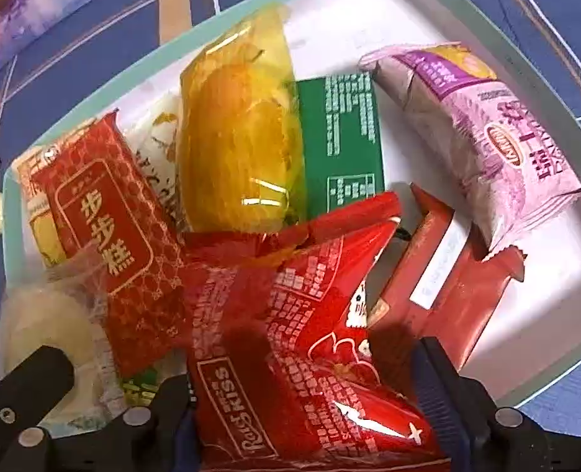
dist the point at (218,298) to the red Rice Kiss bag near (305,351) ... 1.0 inches.
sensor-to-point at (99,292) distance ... 5.6 inches.
